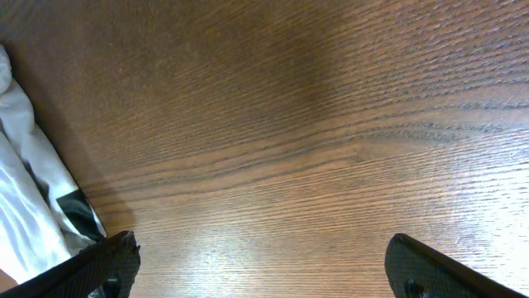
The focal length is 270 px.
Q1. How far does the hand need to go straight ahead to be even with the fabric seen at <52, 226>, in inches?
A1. The fabric seen at <52, 226>: 4.9 in.

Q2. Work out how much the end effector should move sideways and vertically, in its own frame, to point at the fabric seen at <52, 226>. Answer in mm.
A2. Move the gripper 200 mm left and 101 mm down.

